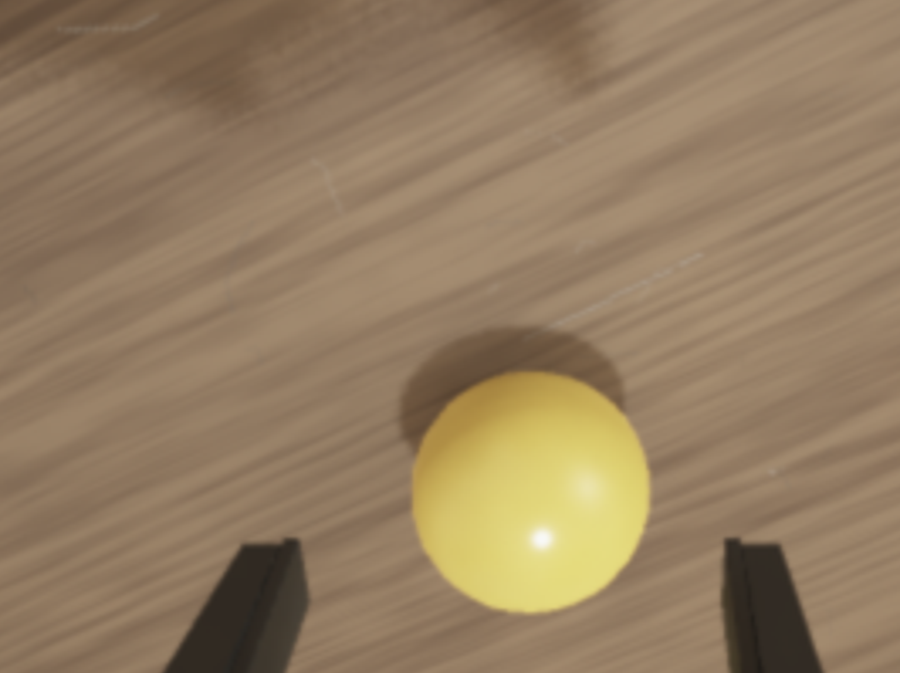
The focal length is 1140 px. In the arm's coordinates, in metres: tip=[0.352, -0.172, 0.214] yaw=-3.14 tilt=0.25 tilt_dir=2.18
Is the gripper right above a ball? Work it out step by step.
Ball: at (529, 492)
Going straight down, the gripper lands at: (470, 109)
Gap right in the picture ≈ 0.005 m
Gap up in the picture ≈ -0.068 m
Picture right, in the arm's axes = (cos(yaw), sin(yaw)) = (cos(-3.14), sin(-3.14)) = (-1.000, -0.002)
Picture up, in the arm's axes = (-sin(yaw), cos(yaw)) = (0.002, -1.000)
Move = gap right × picture right + gap up × picture up = 0.005 × (-1.000, -0.002) + (-0.068) × (0.002, -1.000) = (-0.005, 0.068) m
Target = tip + move = (0.352, -0.172) + (-0.005, 0.068) = (0.347, -0.104) m
Distance to move = √((-0.005)² + 0.068²) = 0.068 m
Lined up (within 0.02 m)? 0.068 ≥ 0.02, so no
